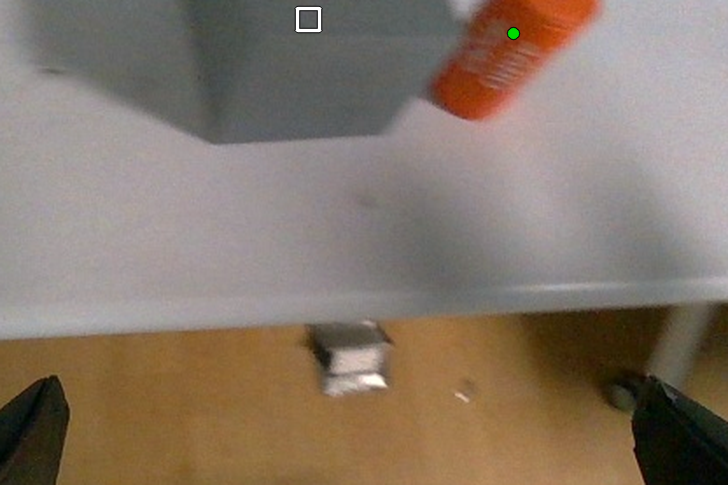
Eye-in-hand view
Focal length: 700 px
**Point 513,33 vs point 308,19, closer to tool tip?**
Relative to the fingertips, the closer of point 513,33 and point 308,19 is point 308,19.

